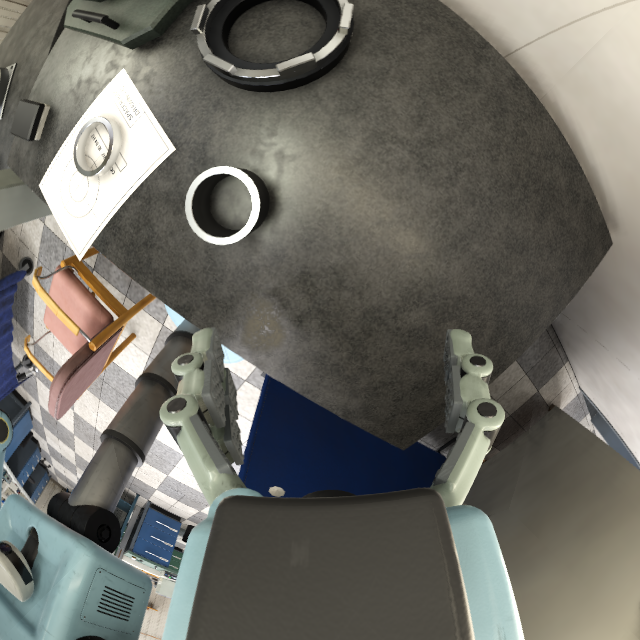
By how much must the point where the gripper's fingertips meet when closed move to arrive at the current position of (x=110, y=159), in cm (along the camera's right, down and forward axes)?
(-33.5, -26.9, 15.4)

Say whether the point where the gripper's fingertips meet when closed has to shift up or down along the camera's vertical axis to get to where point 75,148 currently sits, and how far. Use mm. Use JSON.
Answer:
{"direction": "up", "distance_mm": 307}

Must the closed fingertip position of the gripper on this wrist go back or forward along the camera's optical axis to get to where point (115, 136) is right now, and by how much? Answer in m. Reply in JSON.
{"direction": "forward", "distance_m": 0.138}

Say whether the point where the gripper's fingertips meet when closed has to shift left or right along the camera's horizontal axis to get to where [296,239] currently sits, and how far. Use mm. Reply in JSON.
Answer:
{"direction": "left", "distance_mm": 41}

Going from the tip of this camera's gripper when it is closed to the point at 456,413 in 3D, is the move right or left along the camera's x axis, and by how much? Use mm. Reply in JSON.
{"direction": "right", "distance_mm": 44}

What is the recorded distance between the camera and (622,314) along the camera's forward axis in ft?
1.655

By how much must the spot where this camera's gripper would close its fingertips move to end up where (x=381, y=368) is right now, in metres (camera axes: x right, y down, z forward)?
(0.101, 0.067, 0.335)

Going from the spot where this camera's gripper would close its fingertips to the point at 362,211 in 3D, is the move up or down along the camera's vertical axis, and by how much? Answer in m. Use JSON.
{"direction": "up", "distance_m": 0.167}

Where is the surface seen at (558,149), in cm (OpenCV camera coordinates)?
(40.1, -28.7, 28.3)

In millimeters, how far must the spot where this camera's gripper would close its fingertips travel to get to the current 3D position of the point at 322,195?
280

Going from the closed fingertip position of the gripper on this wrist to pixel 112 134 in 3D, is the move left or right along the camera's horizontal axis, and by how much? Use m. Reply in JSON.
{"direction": "left", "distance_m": 0.326}

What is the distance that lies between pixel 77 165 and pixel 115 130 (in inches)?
3.83

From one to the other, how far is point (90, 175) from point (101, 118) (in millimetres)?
97

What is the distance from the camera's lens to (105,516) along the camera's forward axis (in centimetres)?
31.8

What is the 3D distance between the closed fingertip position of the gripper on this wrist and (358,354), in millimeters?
330

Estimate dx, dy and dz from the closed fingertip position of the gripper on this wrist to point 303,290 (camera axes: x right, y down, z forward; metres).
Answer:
(-0.033, -0.062, 0.272)

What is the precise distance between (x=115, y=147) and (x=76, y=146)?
96mm

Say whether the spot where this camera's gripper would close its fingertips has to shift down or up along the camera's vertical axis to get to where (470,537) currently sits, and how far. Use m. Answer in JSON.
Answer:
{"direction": "down", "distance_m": 0.023}

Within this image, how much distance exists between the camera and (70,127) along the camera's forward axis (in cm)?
27.1

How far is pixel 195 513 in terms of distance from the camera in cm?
272.1
